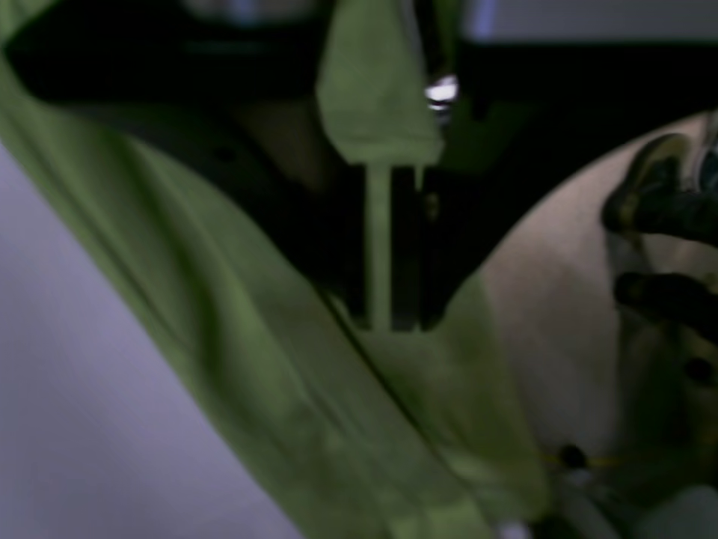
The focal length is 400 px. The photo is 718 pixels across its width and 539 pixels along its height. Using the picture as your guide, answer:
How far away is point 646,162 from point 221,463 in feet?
4.686

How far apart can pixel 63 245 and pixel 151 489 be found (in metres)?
0.116

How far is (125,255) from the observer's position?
165 millimetres

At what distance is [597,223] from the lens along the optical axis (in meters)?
1.213

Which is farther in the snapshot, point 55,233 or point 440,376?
point 440,376

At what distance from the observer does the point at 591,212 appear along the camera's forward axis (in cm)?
120.0

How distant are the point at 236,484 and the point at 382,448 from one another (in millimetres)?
74

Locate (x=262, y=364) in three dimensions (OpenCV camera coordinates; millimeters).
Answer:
(-45, 45, 191)

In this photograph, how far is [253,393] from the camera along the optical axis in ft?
0.630

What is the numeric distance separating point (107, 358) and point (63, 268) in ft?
0.134

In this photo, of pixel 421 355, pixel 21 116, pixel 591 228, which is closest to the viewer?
pixel 21 116

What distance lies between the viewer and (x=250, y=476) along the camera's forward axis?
0.203 m

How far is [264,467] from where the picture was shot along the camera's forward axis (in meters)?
0.203

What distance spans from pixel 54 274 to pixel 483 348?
20.3 cm

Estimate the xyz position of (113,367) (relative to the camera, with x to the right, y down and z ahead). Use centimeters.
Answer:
(-10.4, 4.2, 18.0)

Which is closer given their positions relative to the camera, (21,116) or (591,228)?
(21,116)

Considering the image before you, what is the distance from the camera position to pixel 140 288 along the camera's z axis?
0.169 m

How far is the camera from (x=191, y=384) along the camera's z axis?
18.3cm

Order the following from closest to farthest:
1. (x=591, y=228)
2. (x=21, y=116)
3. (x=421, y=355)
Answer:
1. (x=21, y=116)
2. (x=421, y=355)
3. (x=591, y=228)

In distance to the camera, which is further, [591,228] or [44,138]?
[591,228]

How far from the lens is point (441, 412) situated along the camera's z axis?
225 mm

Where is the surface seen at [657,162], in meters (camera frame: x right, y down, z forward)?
(0.904, -0.323, 1.176)

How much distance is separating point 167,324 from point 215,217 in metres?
0.050
